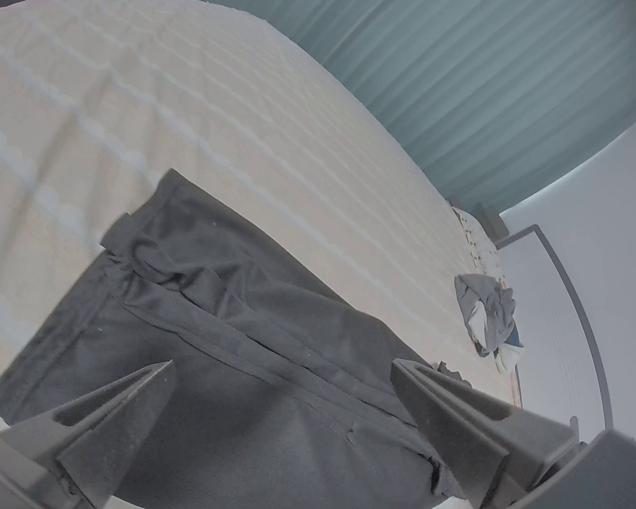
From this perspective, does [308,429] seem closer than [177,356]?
No

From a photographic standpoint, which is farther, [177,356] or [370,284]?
[370,284]

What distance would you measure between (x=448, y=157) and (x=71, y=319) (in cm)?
183.7

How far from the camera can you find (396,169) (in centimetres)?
77.5

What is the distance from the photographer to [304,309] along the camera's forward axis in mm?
196

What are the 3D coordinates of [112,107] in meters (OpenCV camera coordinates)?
(-0.193, -0.145, 0.150)

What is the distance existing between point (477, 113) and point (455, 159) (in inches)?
13.32

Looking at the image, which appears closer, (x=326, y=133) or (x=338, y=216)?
(x=338, y=216)

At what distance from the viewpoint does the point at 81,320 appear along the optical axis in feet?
0.28

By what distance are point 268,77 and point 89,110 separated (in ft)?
1.30

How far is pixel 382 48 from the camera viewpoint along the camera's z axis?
107.4 centimetres

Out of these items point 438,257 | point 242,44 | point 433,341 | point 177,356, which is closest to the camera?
point 177,356

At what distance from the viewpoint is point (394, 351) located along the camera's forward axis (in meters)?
0.27

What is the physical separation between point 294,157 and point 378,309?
0.24m

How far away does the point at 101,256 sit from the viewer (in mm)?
108

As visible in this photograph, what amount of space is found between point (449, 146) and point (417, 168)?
0.48 m

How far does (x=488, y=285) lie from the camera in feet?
2.04

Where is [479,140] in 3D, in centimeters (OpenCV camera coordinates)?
(107.9, -72.5, 131.3)

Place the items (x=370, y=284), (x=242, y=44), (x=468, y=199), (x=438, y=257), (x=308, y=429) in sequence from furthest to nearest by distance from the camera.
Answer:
(x=468, y=199)
(x=438, y=257)
(x=242, y=44)
(x=370, y=284)
(x=308, y=429)

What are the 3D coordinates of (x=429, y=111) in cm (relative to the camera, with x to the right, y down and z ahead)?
(71.5, -86.8, 127.2)

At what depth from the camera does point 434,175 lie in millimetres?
1559

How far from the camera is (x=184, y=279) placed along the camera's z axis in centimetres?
13.1

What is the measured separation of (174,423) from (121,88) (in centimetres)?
31.0
